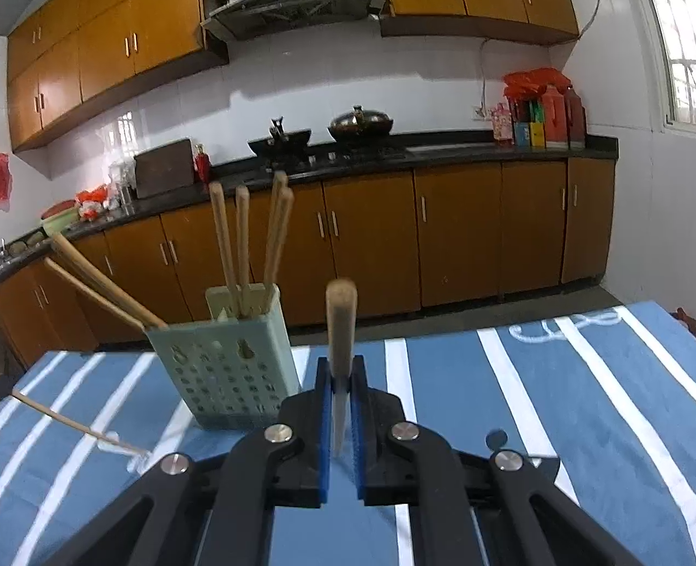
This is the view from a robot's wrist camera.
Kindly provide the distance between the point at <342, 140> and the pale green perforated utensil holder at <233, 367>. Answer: roughly 1.4 meters
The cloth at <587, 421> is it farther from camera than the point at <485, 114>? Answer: no
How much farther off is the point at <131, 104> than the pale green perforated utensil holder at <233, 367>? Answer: roughly 1.3 meters
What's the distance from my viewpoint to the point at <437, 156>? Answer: roughly 1.3 meters
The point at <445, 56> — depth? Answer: roughly 1.6 meters
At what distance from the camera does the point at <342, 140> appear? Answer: roughly 1.5 meters
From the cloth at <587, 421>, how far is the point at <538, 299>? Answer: roughly 1.5 meters
